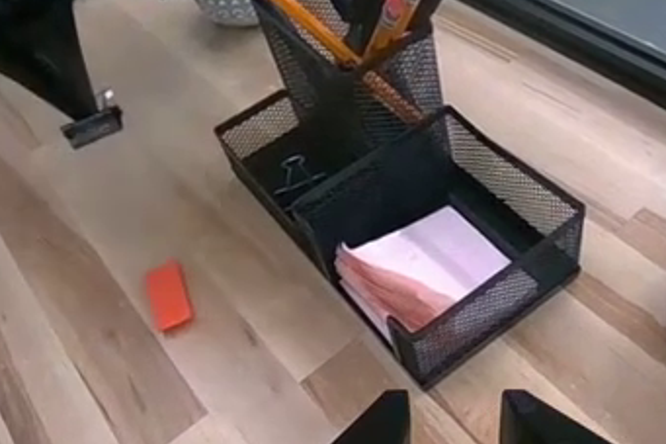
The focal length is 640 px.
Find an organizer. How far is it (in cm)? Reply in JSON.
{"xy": [364, 194], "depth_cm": 33.9}
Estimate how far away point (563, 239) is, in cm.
30.0
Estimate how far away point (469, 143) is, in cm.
34.6
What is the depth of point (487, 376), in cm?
31.1
